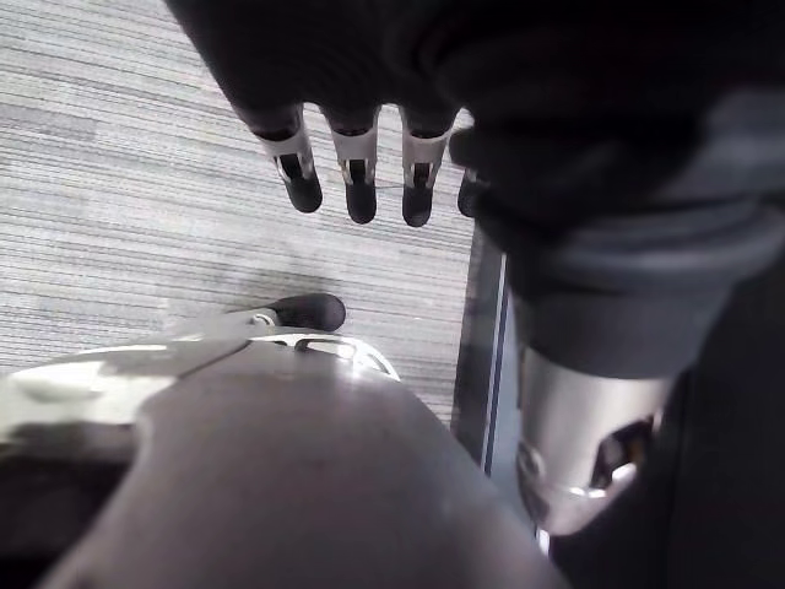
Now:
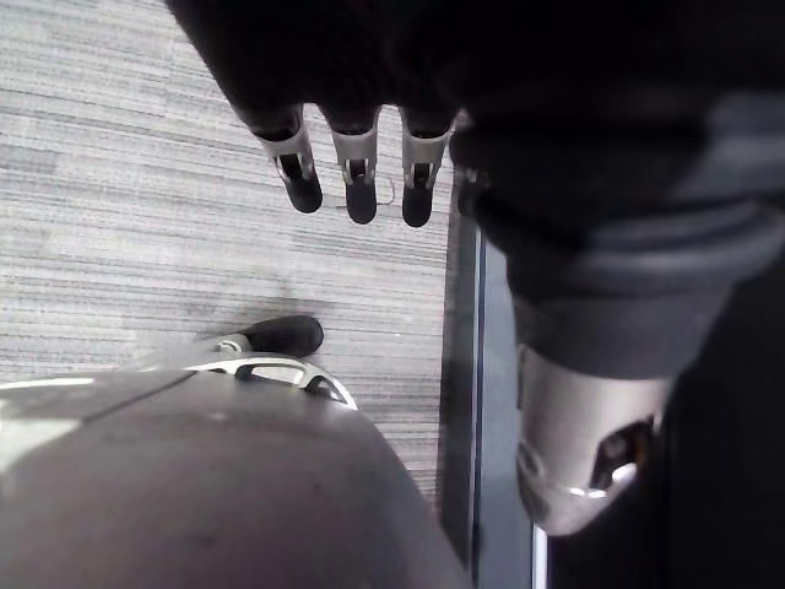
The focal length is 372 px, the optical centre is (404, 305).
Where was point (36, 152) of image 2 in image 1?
[76, 119]
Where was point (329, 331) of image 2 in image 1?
[351, 311]
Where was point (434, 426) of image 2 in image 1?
[448, 408]
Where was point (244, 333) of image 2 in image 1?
[272, 307]
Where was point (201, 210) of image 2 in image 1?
[233, 184]
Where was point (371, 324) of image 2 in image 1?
[392, 306]
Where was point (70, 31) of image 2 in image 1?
out of view
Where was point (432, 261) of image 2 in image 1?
[456, 247]
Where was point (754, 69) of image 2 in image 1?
on the gripper
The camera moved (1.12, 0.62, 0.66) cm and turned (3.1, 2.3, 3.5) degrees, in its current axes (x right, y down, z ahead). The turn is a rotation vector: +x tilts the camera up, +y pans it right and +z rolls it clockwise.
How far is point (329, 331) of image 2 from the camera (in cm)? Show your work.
Match in image 1: (351, 311)
Lens distortion: small
Without the rotation = (351, 311) rotated by (-3.1, -2.3, -3.5) degrees = (337, 335)
Parallax in x = 337 - 329 = 8 px, too small to triangulate
Estimated depth ≈ 59.8 cm
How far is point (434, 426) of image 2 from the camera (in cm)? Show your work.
Match in image 1: (448, 408)
Lens distortion: small
Without the rotation = (448, 408) rotated by (-3.1, -2.3, -3.5) degrees = (440, 427)
Parallax in x = 440 - 434 = 6 px, too small to triangulate
Estimated depth ≈ 62.5 cm
